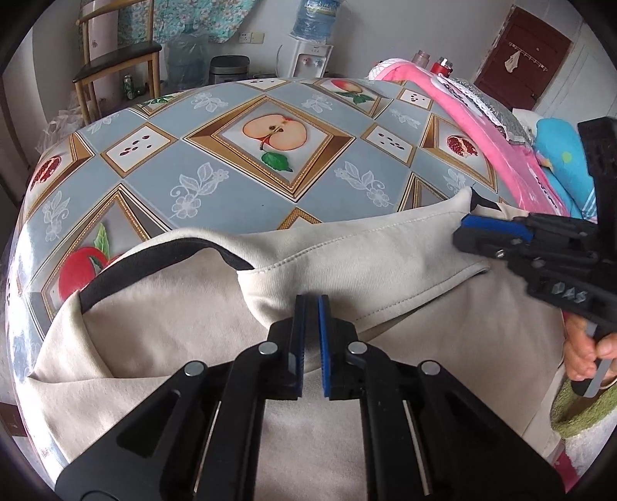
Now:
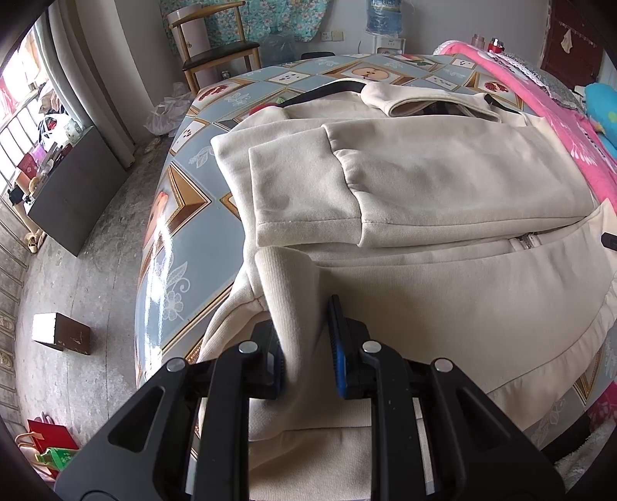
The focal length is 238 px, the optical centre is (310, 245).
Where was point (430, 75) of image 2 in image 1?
[373, 126]
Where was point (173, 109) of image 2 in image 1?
[65, 126]
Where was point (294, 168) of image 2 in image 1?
out of view
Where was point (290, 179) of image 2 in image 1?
out of view
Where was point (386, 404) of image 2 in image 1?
on the gripper
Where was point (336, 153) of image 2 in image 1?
out of view
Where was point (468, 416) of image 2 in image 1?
on the gripper
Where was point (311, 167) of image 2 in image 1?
out of view
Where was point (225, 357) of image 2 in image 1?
on the gripper
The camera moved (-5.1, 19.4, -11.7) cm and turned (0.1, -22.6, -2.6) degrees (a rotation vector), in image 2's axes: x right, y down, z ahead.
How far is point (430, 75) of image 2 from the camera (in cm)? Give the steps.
Same point in image 1: (373, 126)
Lens distortion: too large to triangulate
Depth by eye ≈ 34.4 cm
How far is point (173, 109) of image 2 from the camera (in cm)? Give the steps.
Same point in image 1: (65, 126)
Lens distortion: too large to triangulate
Depth by eye ≈ 107.3 cm
